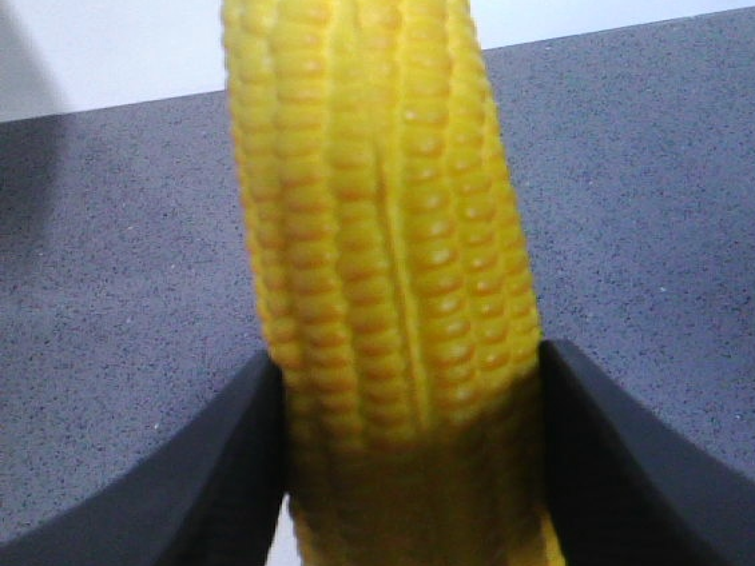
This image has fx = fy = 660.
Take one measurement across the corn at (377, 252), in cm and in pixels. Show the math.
Actual span ~ 4.1 cm
Edge pixels: (254, 272), (520, 230)
Apparent span = sqrt((520 - 254)**2 + (272 - 230)**2) = 269 px
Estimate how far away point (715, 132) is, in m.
0.496
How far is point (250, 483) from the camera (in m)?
0.076
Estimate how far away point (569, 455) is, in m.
0.081
